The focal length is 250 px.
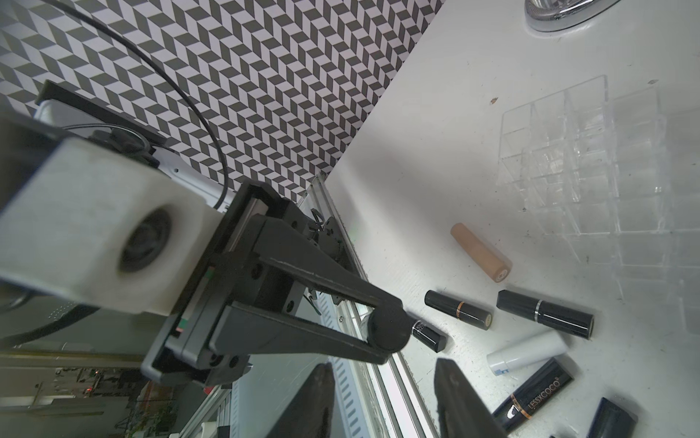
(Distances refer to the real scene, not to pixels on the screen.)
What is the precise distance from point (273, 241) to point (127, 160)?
0.062 metres

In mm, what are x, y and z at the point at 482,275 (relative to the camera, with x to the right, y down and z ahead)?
(154, 62, 271)

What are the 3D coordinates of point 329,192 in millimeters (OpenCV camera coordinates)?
(-45, -59, 621)

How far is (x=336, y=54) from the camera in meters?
0.588

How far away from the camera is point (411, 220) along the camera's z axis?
0.384 meters

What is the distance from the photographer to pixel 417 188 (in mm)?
401

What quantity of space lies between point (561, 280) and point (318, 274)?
0.773 ft

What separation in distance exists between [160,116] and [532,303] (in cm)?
71.7

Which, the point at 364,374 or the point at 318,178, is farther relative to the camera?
the point at 318,178

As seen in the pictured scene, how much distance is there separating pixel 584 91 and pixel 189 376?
425 mm

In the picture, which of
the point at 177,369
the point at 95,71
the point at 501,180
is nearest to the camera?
the point at 177,369

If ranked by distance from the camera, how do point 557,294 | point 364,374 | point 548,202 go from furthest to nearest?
point 364,374 > point 548,202 > point 557,294

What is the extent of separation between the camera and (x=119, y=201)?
73 mm

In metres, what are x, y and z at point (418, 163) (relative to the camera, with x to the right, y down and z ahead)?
(0.122, -0.088, 0.422)

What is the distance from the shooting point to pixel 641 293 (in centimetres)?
17.4

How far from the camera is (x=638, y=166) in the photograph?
0.204 meters

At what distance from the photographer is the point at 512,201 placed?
0.278 m

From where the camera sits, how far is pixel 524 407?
19.1 cm

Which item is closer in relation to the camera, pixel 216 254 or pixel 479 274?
pixel 216 254

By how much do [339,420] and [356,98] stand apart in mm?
642

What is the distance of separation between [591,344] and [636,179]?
145 mm

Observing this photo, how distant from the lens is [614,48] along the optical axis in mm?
260

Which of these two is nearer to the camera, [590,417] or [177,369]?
[177,369]
